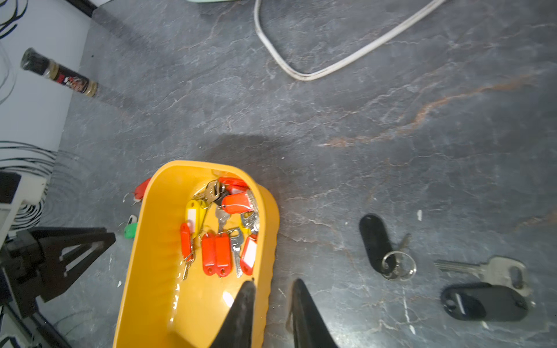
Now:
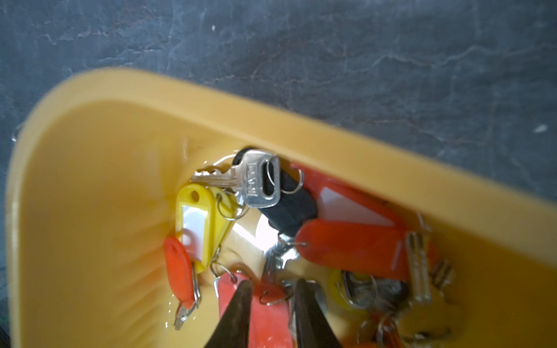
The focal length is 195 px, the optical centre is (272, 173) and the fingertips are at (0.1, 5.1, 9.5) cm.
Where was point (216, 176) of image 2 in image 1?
[200, 194]
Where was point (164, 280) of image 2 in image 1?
[179, 249]
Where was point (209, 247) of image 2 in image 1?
[197, 225]
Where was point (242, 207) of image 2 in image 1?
[209, 204]
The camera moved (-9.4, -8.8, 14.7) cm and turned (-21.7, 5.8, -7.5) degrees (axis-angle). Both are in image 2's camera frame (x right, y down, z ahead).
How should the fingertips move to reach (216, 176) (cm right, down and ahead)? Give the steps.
Match in image 1: (200, 194)
Lens distortion: small
Corrected for the turn = (200, 194) rotated by (21.7, -5.8, 7.5) degrees = (176, 106)
Shift in y = 106 − 176 = -70 px
Pixels from centre = 106 − 173 = -67 px
Depth = (focal length × move down − pixels from centre × move ahead) ÷ shift = (195 × (-8.8) − (-67) × 14.7) ÷ (-70) = (-1716 − (-984.9)) ÷ (-70) = -731.1 ÷ (-70) = 10.4 cm
Right of the camera = (x − centre x) × depth ÷ focal length = (216 − 272) × 10.4 ÷ 195 = -3.0 cm
Down from the camera = (y − centre y) × depth ÷ focal length = (176 − 173) × 10.4 ÷ 195 = 0.2 cm
From the fingertips = (right, down, depth) − fingertips = (-3.0, 0.2, 10.4) − (0.1, 5.1, 9.5) = (-3.1, -4.9, 0.9) cm
Would closing now pinch that exact spot? no
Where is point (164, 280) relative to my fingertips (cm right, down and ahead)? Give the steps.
Match in image 1: (179, 249)
Lens distortion: small
Corrected for the turn = (179, 249) rotated by (21.7, -5.8, 7.5) degrees = (155, 160)
Shift in y = 160 − 280 = -120 px
Pixels from centre = 160 − 173 = -13 px
Depth = (focal length × move down − pixels from centre × move ahead) ÷ shift = (195 × (-8.8) − (-13) × 14.7) ÷ (-120) = (-1716 − (-191.1)) ÷ (-120) = -1524.9 ÷ (-120) = 12.7 cm
Right of the camera ≈ -7.0 cm
Down from the camera ≈ 6.5 cm
From the fingertips = (right, down, depth) − fingertips = (-7.0, 6.5, 12.7) − (0.1, 5.1, 9.5) = (-7.1, 1.4, 3.2) cm
Would closing now pinch that exact spot? no
